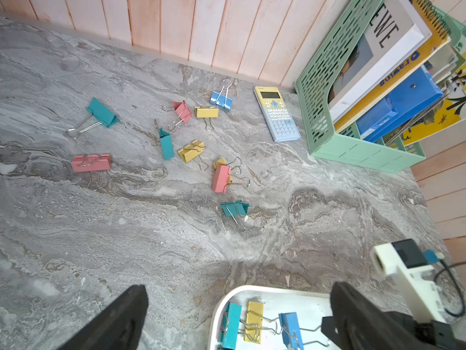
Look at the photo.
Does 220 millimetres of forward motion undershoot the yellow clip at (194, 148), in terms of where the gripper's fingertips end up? yes
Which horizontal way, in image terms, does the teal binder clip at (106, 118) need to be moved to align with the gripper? right
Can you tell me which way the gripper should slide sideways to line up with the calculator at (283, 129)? right
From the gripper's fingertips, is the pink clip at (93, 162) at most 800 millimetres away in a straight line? yes
